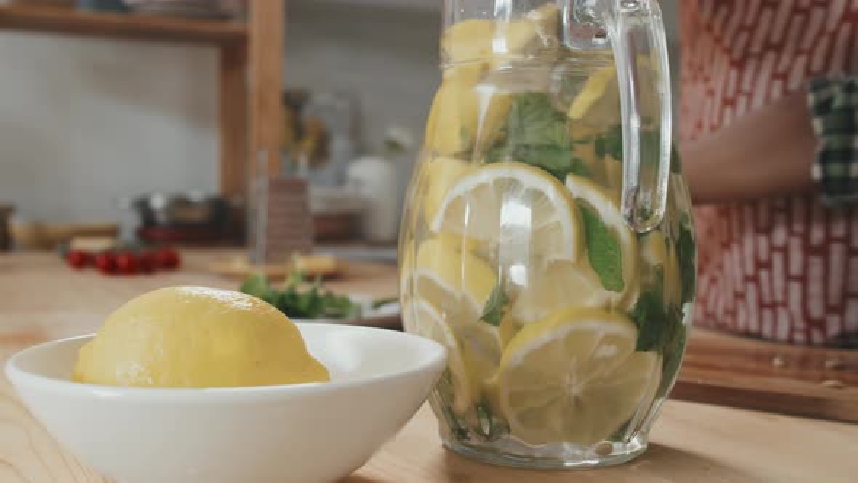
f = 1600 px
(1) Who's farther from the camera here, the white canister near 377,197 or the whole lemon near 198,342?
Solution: The white canister
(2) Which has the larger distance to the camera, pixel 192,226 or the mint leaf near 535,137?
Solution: Pixel 192,226
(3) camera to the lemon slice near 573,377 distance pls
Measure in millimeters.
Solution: Approx. 594 mm
